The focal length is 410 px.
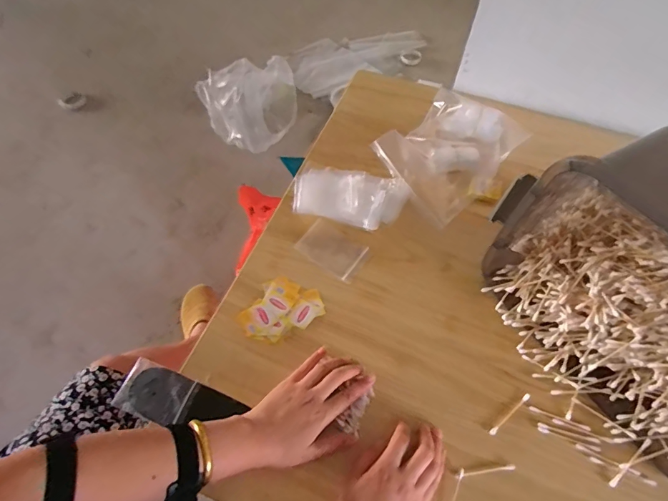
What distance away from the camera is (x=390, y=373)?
55.8 cm

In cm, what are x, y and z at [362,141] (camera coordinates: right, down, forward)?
(5.1, -19.8, 75.1)

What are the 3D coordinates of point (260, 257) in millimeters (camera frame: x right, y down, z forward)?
(-112, 10, 629)

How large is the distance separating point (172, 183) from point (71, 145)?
0.922ft

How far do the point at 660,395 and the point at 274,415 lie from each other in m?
0.45

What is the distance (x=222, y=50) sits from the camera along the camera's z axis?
148.8 centimetres

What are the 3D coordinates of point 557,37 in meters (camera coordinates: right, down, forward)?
(0.421, -0.401, 0.779)

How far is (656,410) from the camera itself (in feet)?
1.60

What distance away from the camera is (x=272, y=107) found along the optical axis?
1.46 m

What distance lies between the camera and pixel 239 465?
17.10 inches

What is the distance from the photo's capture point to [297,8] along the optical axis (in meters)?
1.63

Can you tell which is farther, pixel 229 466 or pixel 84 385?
pixel 84 385

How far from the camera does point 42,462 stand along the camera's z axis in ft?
1.04

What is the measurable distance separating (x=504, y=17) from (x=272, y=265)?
0.58m

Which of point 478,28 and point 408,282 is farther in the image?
point 478,28

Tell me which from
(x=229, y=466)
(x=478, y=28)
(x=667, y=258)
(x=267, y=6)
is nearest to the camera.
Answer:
(x=229, y=466)

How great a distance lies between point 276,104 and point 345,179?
0.91 meters

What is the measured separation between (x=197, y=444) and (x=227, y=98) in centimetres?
114.7

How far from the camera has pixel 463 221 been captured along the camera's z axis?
655mm

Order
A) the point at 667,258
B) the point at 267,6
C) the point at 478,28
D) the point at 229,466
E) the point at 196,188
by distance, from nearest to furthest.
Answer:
the point at 229,466
the point at 667,258
the point at 478,28
the point at 196,188
the point at 267,6

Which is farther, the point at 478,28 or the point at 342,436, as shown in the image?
the point at 478,28

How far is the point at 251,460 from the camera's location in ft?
1.45

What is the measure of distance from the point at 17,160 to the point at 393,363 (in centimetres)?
116.9
